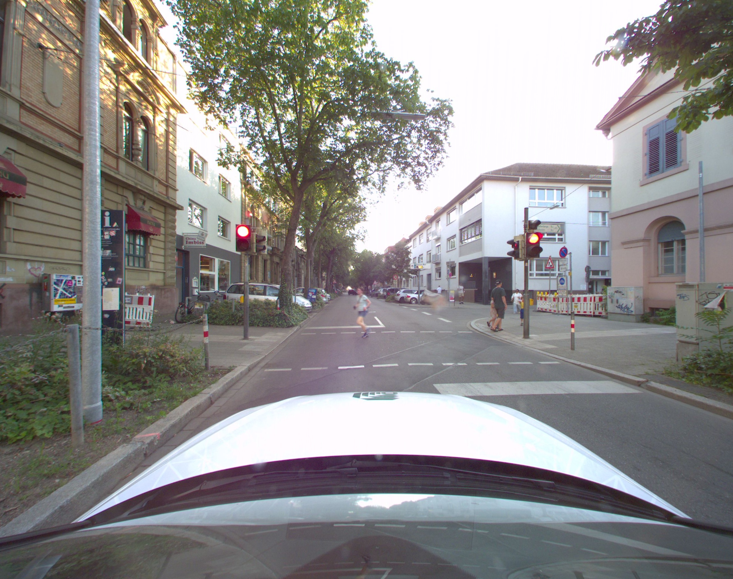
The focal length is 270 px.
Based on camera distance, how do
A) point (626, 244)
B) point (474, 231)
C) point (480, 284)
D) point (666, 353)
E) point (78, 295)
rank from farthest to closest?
1. point (480, 284)
2. point (474, 231)
3. point (626, 244)
4. point (78, 295)
5. point (666, 353)

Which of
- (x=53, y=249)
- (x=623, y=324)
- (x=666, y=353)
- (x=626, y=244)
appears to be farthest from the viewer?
(x=626, y=244)

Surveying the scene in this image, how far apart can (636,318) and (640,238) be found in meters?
3.14

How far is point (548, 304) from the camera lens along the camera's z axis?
17.7 meters

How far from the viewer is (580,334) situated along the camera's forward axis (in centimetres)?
847

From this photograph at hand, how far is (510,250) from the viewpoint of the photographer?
8.90 metres

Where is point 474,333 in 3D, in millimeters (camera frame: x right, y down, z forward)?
(3410, 1493, 9132)

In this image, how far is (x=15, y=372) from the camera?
2.97 metres

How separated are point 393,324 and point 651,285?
10.3 metres

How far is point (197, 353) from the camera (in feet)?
14.4

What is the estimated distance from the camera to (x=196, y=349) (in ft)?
16.5

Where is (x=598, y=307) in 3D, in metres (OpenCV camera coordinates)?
(10.81, 0.92, 13.08)

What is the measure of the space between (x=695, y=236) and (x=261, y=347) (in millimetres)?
14208

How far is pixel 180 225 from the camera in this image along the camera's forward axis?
547 inches

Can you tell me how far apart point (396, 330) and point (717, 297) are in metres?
7.13

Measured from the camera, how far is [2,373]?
3052mm

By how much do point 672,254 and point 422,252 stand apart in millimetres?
32777

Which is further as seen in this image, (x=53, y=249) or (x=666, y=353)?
(x=53, y=249)

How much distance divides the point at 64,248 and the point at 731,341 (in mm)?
15046

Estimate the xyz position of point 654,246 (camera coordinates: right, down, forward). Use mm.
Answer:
(11028, -1576, 10702)

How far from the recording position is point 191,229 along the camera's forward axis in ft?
48.8

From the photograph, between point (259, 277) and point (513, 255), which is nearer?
point (513, 255)

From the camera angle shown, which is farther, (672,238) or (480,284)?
(480,284)
